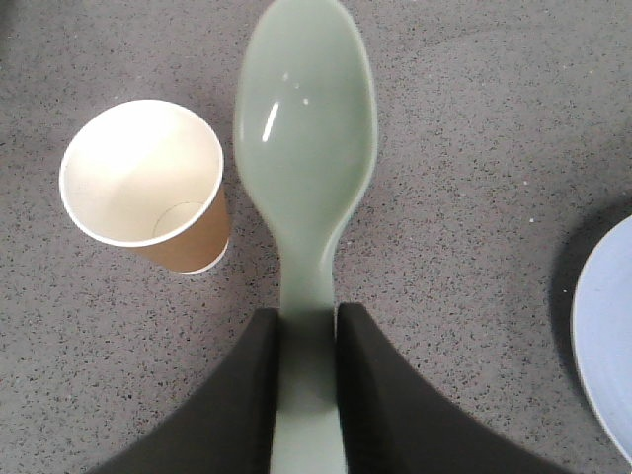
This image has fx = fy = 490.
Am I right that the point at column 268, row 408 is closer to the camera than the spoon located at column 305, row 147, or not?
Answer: yes
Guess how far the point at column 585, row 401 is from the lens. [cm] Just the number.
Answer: 34.9
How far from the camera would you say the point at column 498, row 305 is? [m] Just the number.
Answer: 0.373
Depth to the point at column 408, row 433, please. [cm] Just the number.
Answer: 6.7
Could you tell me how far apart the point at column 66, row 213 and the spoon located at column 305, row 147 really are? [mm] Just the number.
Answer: 327
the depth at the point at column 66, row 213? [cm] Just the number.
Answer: 39.8
